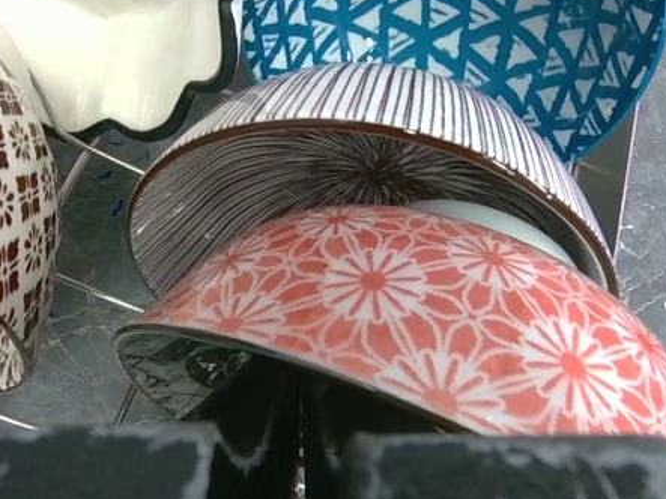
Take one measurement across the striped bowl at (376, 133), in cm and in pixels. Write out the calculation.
True span ≈ 8.8 cm
Opposite edges: (141, 181), (569, 177)
Span in pixels = √((569 − 141)² + (181 − 177)²) = 428 px
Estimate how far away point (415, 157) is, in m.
0.124
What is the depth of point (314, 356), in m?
0.075
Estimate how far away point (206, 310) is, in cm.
9.0
